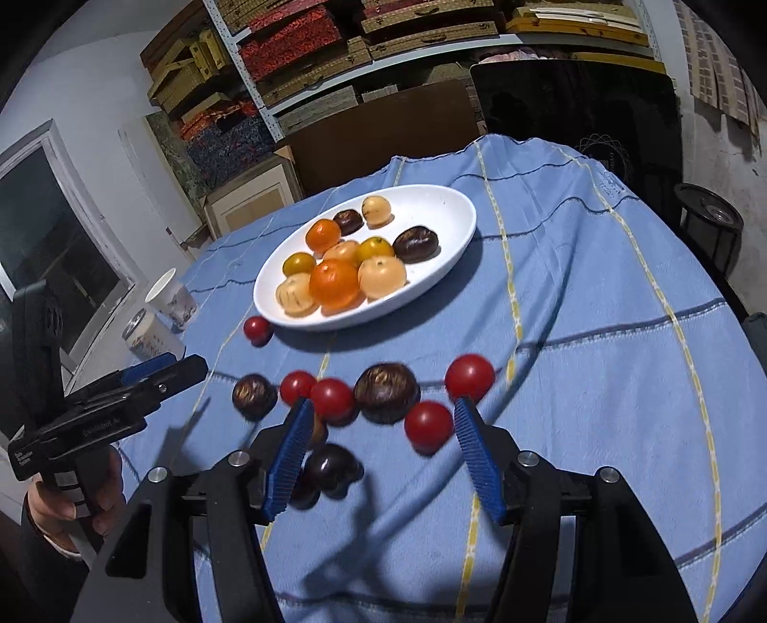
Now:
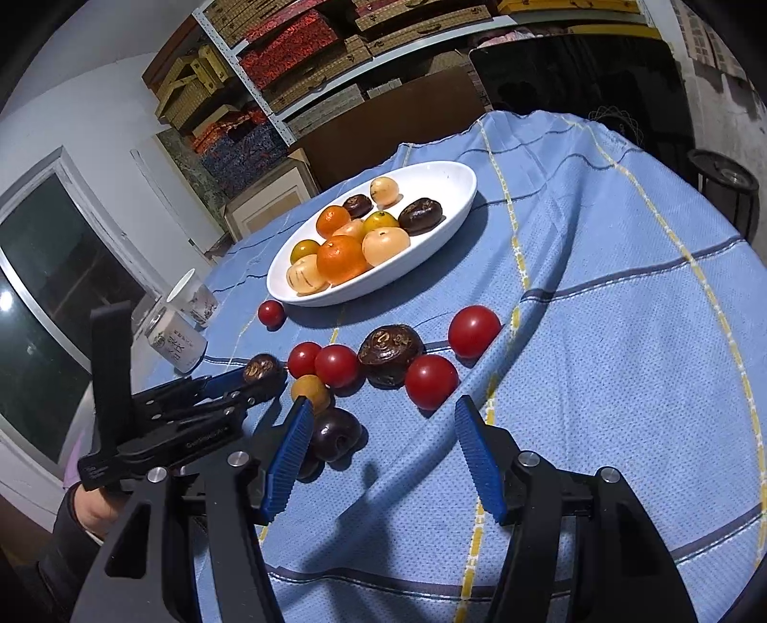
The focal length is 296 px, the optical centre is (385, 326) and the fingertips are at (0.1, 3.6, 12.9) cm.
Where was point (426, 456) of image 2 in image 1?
[424, 494]
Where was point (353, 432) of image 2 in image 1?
[349, 466]
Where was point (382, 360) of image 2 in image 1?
[379, 400]
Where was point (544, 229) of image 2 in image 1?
[540, 278]
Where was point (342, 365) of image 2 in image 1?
[338, 400]
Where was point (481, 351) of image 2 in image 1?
[476, 400]
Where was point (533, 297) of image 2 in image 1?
[527, 349]
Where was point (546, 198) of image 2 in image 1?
[544, 245]
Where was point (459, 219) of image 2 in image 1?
[457, 256]
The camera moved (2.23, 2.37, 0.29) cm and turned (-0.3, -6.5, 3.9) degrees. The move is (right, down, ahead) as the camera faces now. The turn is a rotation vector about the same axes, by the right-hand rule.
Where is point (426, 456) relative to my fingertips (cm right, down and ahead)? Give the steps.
Same point in image 1: (424, 494)
Lens distortion: too large to triangulate
Estimated depth ≈ 13.4 cm
Right of the camera ≈ 2.0 cm
Down from the camera ≈ 6.3 cm
Offset = (right, down, depth) - fingertips = (2.0, 6.3, 13.4) - (0.1, 3.6, 12.9) = (1.9, 2.7, 0.5) cm
Between the fingers? no
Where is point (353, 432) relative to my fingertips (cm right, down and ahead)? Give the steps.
Same point in image 1: (349, 466)
Lens distortion: small
Without the rotation = (349, 466) rotated by (0.3, 6.5, -3.9) degrees = (392, 464)
Disparity in x = 392 - 353 = 39 px
Pixels from centre = 392 - 385 = 7 px
Depth = (focal length × move right - pixels from centre × move ahead) / disparity = (296 × 2.23 - 7 × 0.29) / 39 = (660.08 - 2.03) / 39 = 658.05 / 39 = 16.9 cm
Right of the camera ≈ -1.9 cm
Down from the camera ≈ 6.4 cm
Offset = (right, down, depth) - fingertips = (-1.9, 6.4, 16.9) - (0.1, 3.6, 12.9) = (-2.0, 2.8, 4.0) cm
Between the fingers? no
